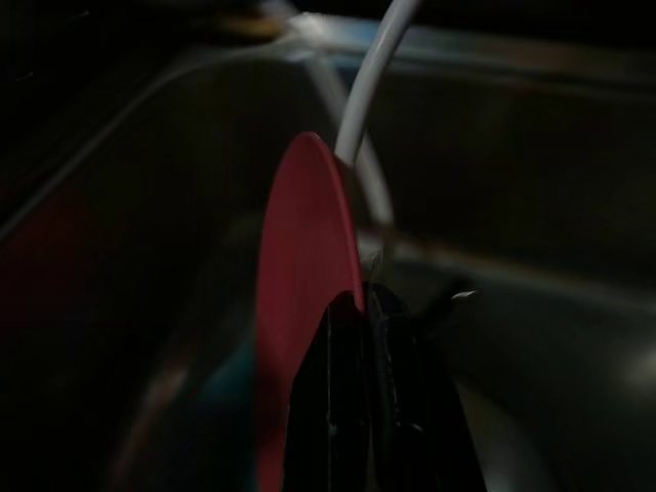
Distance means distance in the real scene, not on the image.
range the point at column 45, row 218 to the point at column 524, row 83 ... 30cm.
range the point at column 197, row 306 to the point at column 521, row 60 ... 32cm.
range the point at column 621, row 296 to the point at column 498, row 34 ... 25cm.
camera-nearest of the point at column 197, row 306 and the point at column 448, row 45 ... The point at column 448, row 45.
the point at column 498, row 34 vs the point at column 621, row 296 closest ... The point at column 498, row 34.
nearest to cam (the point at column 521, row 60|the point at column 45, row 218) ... The point at column 45, row 218.
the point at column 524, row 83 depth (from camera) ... 27cm.
